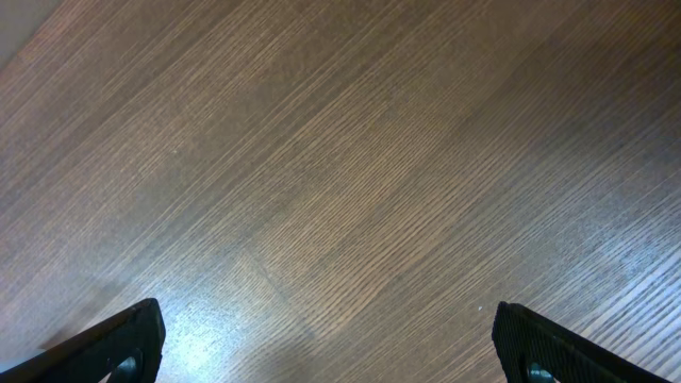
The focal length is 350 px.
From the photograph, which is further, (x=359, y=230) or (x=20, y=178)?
(x=20, y=178)

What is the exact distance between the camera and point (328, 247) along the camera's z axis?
0.920 feet

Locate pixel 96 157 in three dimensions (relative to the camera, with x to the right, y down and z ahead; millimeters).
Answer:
(-219, -29, 311)

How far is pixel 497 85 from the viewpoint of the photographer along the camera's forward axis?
0.885ft

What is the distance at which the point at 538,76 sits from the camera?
0.874 feet

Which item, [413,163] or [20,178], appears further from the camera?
[20,178]

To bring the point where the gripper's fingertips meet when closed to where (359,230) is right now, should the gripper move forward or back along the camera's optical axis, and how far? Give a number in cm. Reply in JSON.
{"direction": "forward", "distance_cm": 18.3}

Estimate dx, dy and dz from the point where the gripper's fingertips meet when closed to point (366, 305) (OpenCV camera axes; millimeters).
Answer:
(23, 57, 180)

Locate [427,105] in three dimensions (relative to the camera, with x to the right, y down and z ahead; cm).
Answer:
(7.2, -6.8, 27.6)

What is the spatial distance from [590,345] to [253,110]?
0.903 ft

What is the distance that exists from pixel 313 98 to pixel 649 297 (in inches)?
11.59

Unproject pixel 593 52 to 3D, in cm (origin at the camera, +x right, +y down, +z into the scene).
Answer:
(19.6, -10.6, 26.2)

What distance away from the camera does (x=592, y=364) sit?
0.062m

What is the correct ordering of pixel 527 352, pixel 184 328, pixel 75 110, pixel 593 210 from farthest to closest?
pixel 75 110 → pixel 184 328 → pixel 593 210 → pixel 527 352

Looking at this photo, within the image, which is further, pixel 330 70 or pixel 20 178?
pixel 20 178

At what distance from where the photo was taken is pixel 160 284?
29.7 cm

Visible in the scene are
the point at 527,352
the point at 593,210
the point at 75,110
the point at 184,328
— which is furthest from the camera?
the point at 75,110

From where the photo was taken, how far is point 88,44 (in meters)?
0.317

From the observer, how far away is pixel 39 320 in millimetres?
311

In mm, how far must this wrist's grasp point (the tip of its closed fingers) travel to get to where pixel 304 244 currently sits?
190

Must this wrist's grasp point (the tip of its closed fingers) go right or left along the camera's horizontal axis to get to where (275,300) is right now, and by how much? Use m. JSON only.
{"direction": "left", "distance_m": 0.051}

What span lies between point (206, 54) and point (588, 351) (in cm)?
32.4

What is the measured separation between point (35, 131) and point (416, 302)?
0.376 meters

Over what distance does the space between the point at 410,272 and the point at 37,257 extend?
335 mm

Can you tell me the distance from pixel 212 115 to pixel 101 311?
20.0cm

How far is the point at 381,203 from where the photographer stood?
27.7 centimetres

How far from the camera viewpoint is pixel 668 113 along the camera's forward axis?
25.3 centimetres
